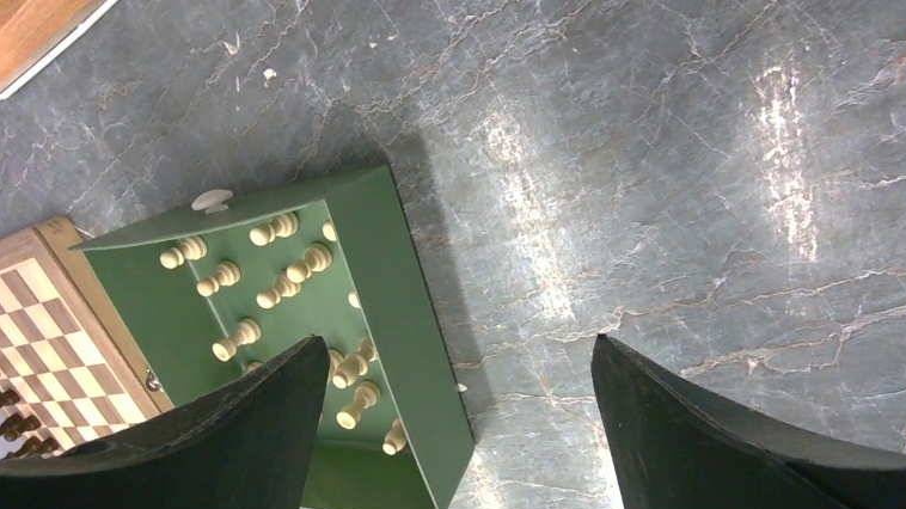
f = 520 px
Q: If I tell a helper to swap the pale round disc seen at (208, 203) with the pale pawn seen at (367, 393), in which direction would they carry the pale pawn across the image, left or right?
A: Left.
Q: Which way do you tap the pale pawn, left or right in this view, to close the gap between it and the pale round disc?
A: Left.
